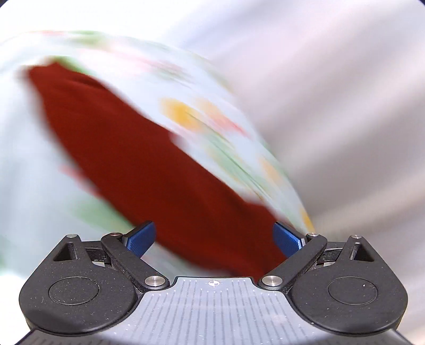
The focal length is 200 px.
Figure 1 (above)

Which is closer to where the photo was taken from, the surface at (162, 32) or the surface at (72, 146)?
surface at (72, 146)
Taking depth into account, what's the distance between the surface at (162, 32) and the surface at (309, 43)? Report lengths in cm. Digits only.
33.6
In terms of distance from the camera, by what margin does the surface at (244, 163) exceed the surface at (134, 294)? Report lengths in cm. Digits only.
27.2
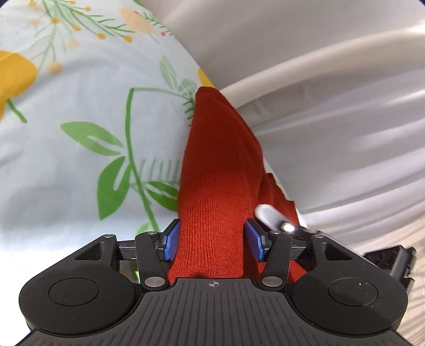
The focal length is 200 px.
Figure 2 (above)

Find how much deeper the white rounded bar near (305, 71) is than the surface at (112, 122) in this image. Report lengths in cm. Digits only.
12.9
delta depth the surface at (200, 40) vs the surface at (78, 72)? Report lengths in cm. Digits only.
16.6
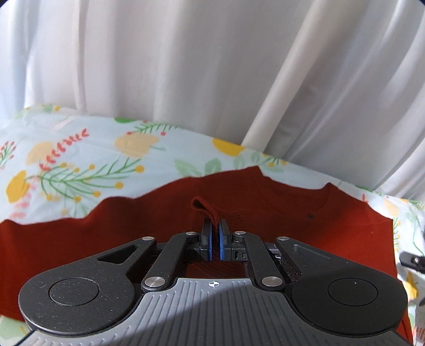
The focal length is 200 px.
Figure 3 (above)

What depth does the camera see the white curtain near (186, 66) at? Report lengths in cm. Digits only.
28.0
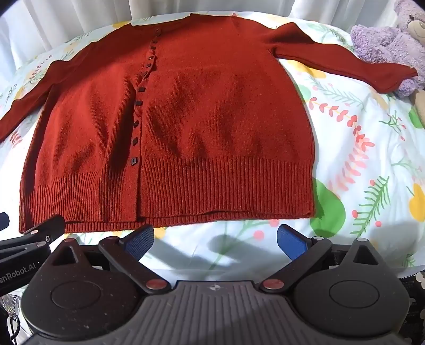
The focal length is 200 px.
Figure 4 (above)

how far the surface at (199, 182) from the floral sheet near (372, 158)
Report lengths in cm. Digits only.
23.7
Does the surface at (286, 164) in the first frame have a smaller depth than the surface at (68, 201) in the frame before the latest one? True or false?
false
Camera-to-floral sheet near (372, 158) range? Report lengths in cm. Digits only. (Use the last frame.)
20.9
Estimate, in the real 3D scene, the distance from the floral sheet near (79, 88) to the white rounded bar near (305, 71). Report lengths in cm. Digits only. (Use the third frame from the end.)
32.5
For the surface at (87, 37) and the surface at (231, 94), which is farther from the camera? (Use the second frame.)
surface at (231, 94)
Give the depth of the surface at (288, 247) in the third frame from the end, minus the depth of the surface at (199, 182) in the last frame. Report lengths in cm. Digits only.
-11.9
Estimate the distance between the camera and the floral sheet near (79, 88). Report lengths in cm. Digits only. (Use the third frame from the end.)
12.5
